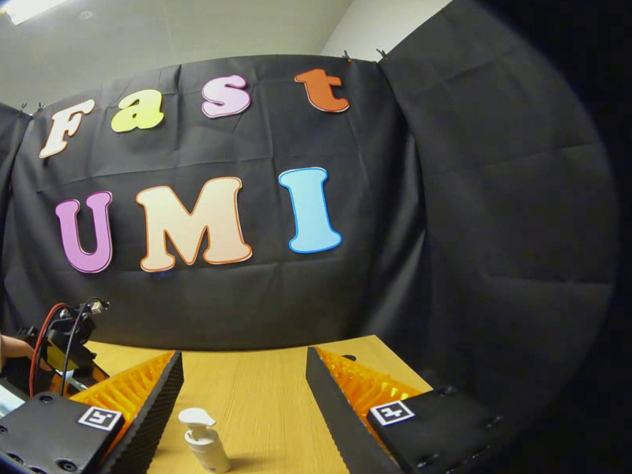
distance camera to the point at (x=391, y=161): 87.1 centimeters
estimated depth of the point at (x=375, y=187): 85.0 centimeters
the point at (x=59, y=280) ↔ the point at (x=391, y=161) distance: 135.3 centimeters
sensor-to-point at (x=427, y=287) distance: 86.0 centimeters
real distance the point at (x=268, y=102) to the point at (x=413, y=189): 66.3 centimeters
